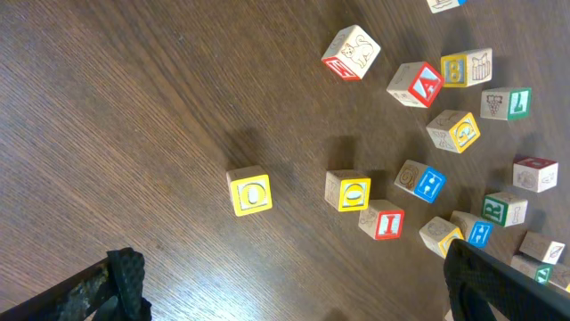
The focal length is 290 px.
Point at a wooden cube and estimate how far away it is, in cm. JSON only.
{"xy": [353, 50], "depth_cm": 22.8}
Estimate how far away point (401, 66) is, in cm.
27.8
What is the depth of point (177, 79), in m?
0.22
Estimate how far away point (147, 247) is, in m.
0.25
